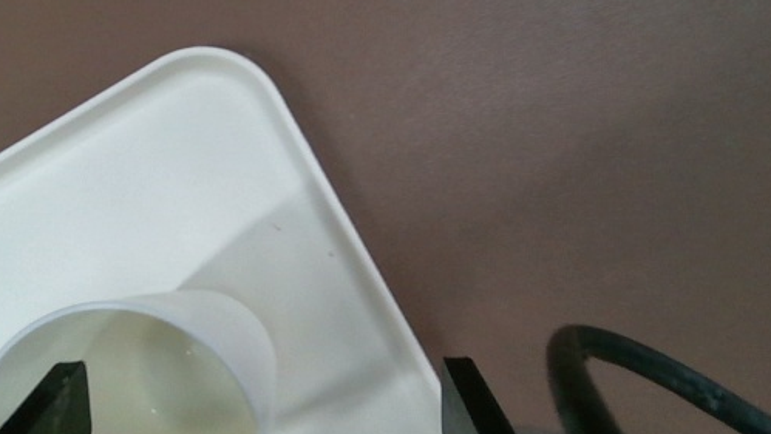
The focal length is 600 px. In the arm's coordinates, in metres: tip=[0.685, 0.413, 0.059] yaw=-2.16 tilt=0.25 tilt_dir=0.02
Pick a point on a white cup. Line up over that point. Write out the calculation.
White cup: pixel (181, 363)
Spot straight below the gripper: (294, 326)
Gap right in the picture ~ -0.042 m
Gap up in the picture ~ -0.013 m
Picture right, in the arm's axes = (cos(yaw), sin(yaw)) = (cos(-2.16), sin(-2.16)) = (-0.556, -0.831)
Picture up, in the arm's axes = (-sin(yaw), cos(yaw)) = (0.831, -0.556)
Move = gap right * picture right + gap up * picture up = -0.042 * (-0.556, -0.831) + (-0.013) * (0.831, -0.556) = (0.013, 0.042) m
Goal = tip + move = (0.685, 0.413) + (0.013, 0.042) = (0.698, 0.455) m
Length of the move = sqrt(0.013**2 + 0.042**2) = 0.044 m
Already lined up (within 0.02 m)? 0.044 >= 0.02, so no
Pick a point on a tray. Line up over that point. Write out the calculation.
Tray: pixel (181, 179)
Spot straight below the gripper: (294, 326)
Gap right in the picture ~ -0.042 m
Gap up in the picture ~ 0.054 m
Picture right, in the arm's axes = (cos(yaw), sin(yaw)) = (cos(-2.16), sin(-2.16)) = (-0.556, -0.831)
Picture up, in the arm's axes = (-sin(yaw), cos(yaw)) = (0.831, -0.556)
Move = gap right * picture right + gap up * picture up = -0.042 * (-0.556, -0.831) + 0.054 * (0.831, -0.556) = (0.068, 0.005) m
Goal = tip + move = (0.685, 0.413) + (0.068, 0.005) = (0.753, 0.418) m
Length of the move = sqrt(0.068**2 + 0.005**2) = 0.068 m
Already lined up (within 0.02 m)? 0.068 >= 0.02, so no
